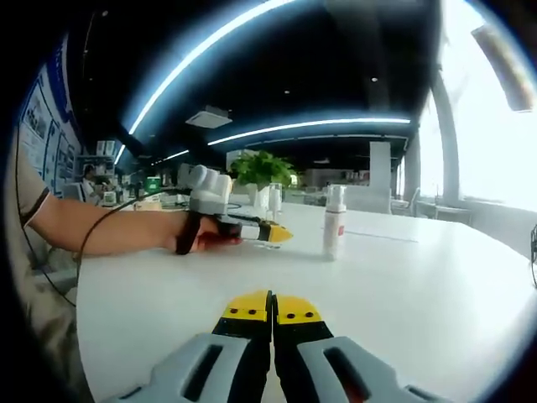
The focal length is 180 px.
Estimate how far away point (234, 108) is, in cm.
334.2
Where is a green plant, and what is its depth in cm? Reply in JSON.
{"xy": [262, 168], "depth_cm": 90.5}
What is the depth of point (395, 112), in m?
2.706
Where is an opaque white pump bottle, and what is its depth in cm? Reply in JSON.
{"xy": [336, 207], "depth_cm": 26.8}
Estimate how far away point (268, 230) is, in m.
0.294
